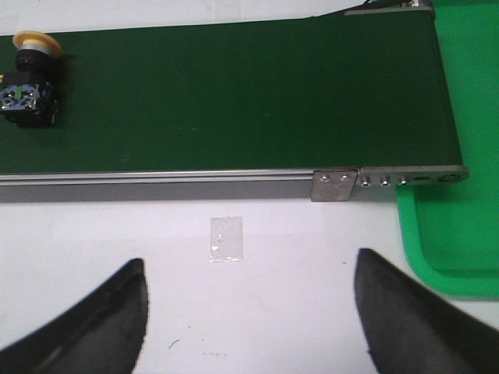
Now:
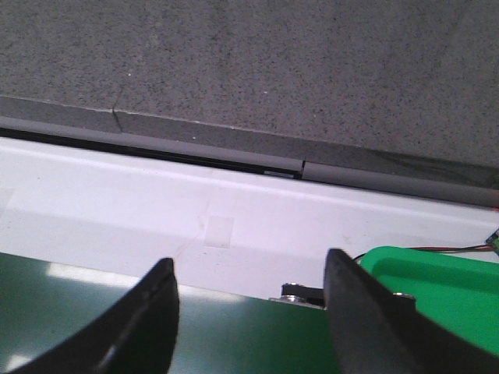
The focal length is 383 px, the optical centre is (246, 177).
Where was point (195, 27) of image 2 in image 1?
out of view
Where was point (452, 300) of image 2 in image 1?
[468, 16]
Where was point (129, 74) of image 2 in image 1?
out of view
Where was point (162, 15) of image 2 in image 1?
out of view
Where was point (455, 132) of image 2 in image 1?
out of view
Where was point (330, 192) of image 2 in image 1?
out of view
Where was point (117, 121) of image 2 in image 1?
out of view
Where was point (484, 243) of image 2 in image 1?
out of view
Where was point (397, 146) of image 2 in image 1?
out of view
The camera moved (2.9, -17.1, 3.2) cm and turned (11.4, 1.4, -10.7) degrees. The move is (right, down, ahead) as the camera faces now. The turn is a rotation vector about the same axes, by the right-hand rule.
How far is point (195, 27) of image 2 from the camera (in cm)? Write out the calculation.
In image 1: out of view, so can't triangulate
Depth ≈ 51.7 cm
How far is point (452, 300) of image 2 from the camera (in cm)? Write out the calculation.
In image 1: (468, 16)
Lens distortion: small
Without the rotation = (468, 16) rotated by (-11.4, -1.4, 10.7) degrees = (463, 140)
Parallax in y = 140 − 300 = -160 px
Pixels from centre = 140 − 177 = -37 px
Depth = (focal length × move down − pixels from centre × move ahead) ÷ parallax = (383 × (-17.1) − (-37) × 3.2) ÷ (-160) = (-6549.3 − (-118.4)) ÷ (-160) = -6430.9 ÷ (-160) = 40.2 cm
